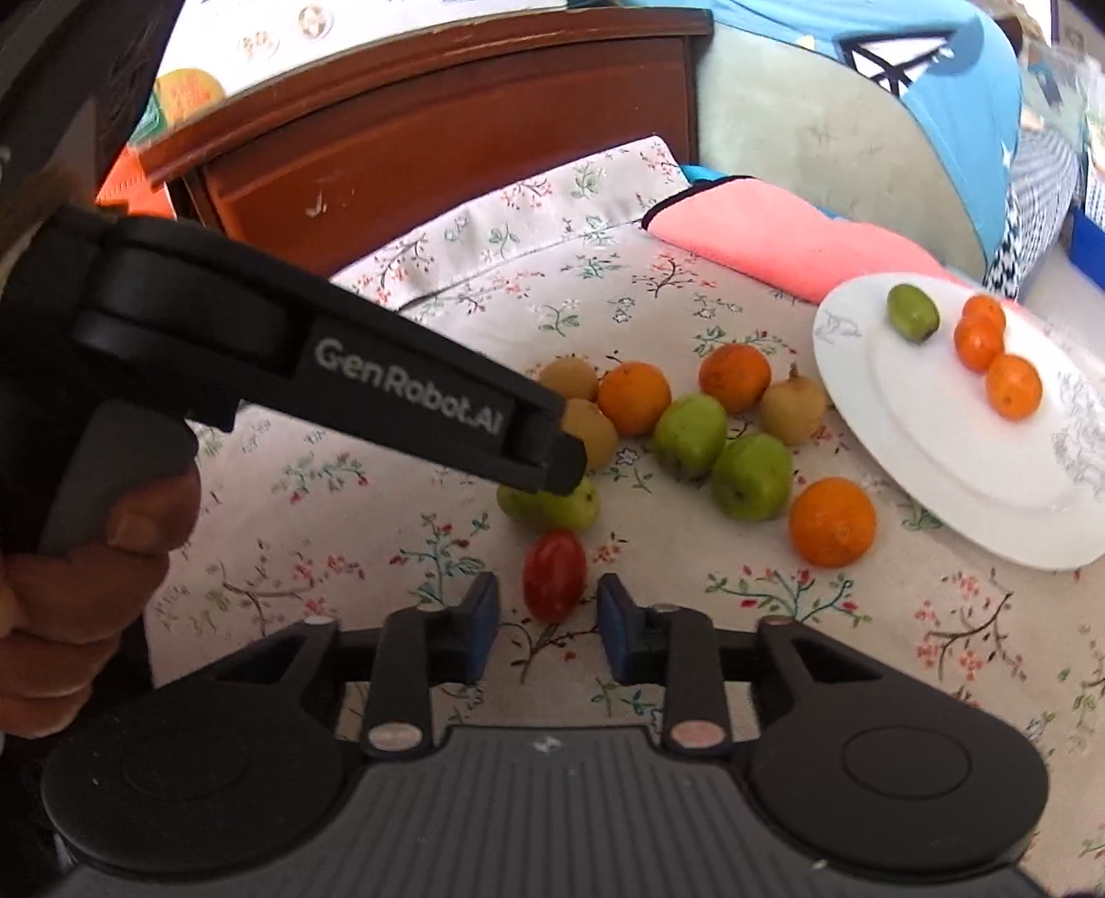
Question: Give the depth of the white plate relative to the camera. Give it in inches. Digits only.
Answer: 7.0

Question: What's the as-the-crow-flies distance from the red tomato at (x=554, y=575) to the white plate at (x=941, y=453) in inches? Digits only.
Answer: 7.0

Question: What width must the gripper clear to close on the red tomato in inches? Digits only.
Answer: 0.8

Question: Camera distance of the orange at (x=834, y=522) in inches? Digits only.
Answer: 5.9

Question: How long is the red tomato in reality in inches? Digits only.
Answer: 1.2

